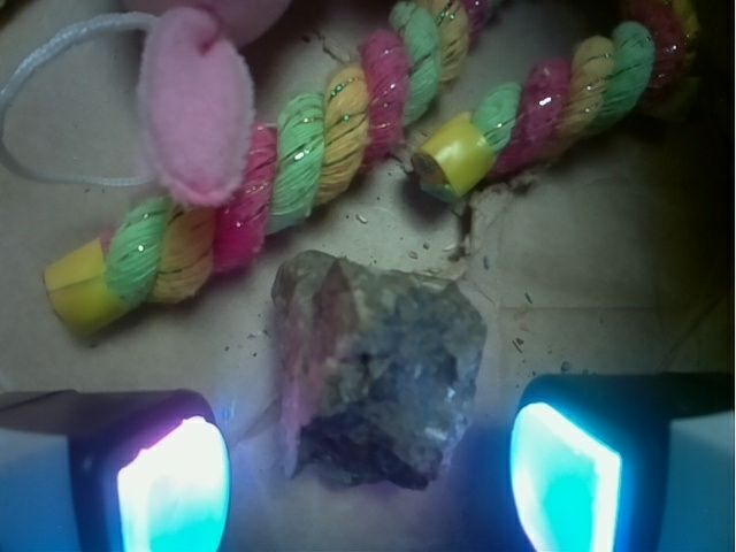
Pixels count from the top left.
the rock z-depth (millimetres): 47
